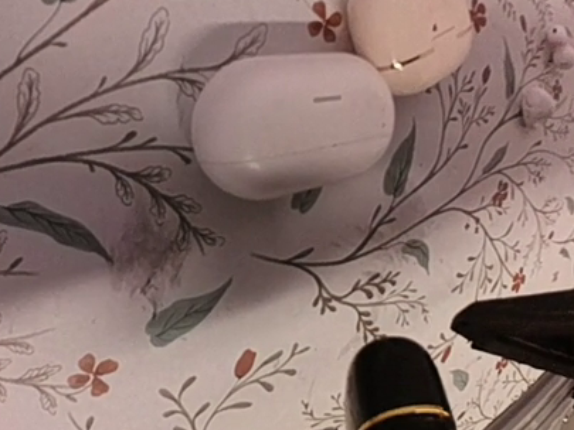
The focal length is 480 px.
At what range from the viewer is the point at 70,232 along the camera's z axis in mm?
118

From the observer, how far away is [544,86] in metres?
0.252

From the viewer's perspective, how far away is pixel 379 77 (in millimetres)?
141

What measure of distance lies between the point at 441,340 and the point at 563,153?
156 mm

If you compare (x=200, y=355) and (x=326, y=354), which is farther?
(x=326, y=354)

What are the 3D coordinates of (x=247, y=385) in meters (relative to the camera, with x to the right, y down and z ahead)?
(-0.014, 0.061, 0.167)

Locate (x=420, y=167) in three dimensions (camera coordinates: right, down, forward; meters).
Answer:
(0.055, -0.020, 0.195)

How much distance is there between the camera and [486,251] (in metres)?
0.245

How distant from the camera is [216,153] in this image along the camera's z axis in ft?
0.391

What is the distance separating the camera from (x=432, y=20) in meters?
0.146

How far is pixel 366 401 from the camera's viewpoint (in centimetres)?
9.2

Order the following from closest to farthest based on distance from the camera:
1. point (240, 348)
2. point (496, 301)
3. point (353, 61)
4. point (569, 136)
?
point (496, 301) < point (353, 61) < point (240, 348) < point (569, 136)

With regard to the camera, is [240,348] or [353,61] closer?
[353,61]

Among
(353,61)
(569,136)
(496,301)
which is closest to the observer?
(496,301)

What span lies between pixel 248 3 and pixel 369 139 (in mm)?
54

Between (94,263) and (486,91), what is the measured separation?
18.8cm

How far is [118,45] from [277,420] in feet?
0.482

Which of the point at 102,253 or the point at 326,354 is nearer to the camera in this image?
the point at 102,253

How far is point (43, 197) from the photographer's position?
0.368 feet

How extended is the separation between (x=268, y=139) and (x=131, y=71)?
41 mm

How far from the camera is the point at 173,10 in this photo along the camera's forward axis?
12.1 centimetres

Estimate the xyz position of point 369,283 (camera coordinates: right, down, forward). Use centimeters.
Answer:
(3.3, 2.8, 19.2)

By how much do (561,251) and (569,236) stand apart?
1.5 centimetres
